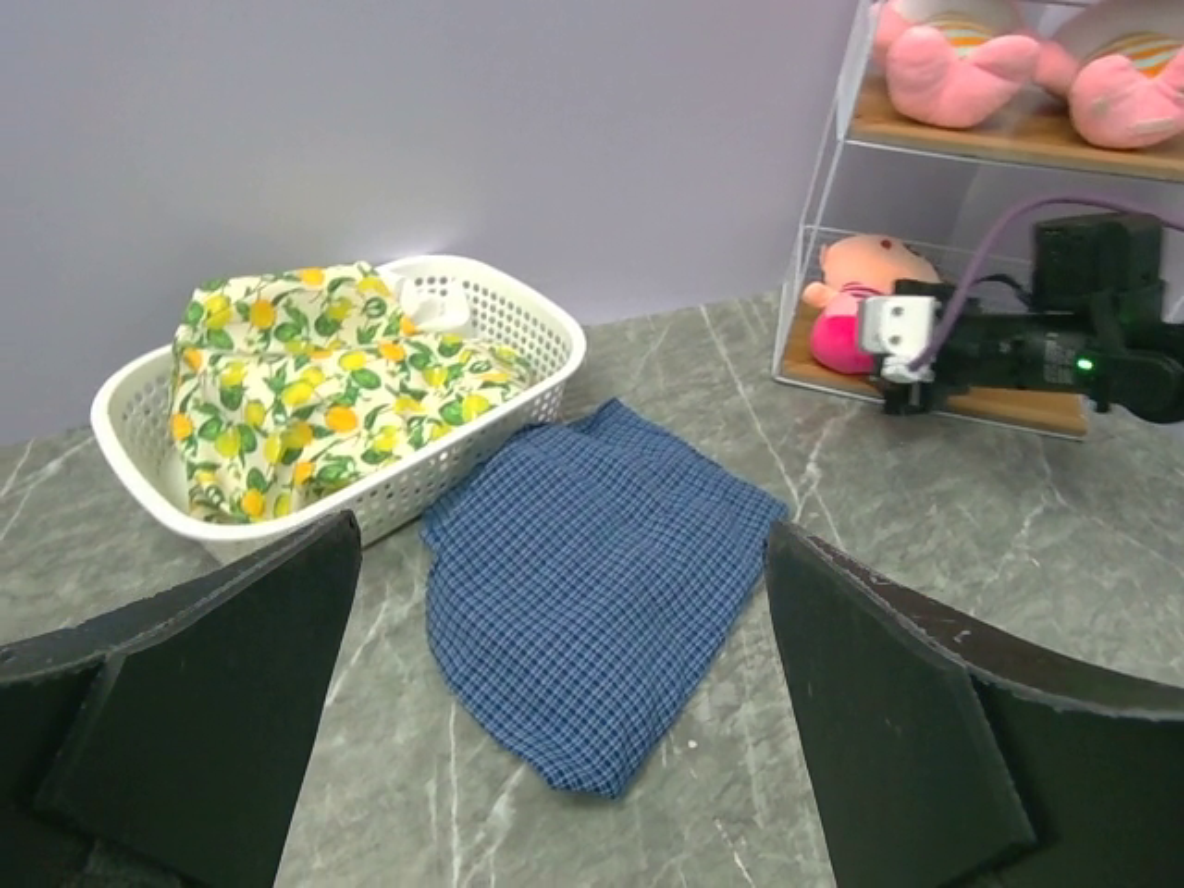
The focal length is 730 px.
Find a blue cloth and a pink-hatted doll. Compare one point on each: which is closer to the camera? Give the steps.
Blue cloth: pixel (598, 554), depth ≈ 49.9 cm
Pink-hatted doll: pixel (864, 263), depth ≈ 71.9 cm
Compare the depths: 49.9 < 71.9
Closer to the camera: blue cloth
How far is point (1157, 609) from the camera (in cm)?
54.4
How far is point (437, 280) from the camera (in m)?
0.688
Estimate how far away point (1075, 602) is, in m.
0.544
